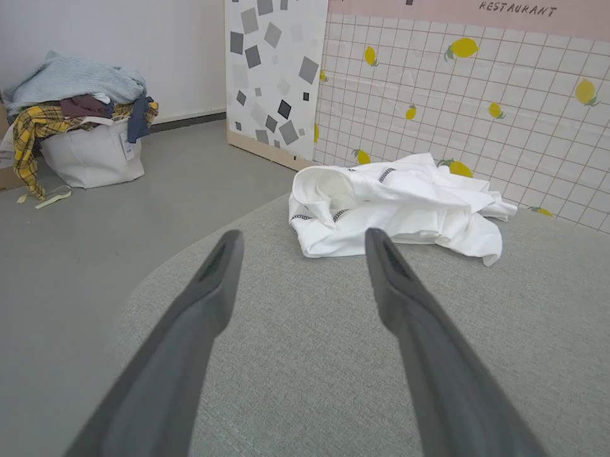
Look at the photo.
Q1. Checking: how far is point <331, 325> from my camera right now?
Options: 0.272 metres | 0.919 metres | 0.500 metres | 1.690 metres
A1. 0.272 metres

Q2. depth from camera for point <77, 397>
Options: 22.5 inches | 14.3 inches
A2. 22.5 inches

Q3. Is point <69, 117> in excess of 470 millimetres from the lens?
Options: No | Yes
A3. Yes

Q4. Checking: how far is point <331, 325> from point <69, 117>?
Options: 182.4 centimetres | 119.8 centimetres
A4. 119.8 centimetres

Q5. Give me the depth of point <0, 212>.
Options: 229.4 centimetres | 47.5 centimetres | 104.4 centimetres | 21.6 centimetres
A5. 104.4 centimetres

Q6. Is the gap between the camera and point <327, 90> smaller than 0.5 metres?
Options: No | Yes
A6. No

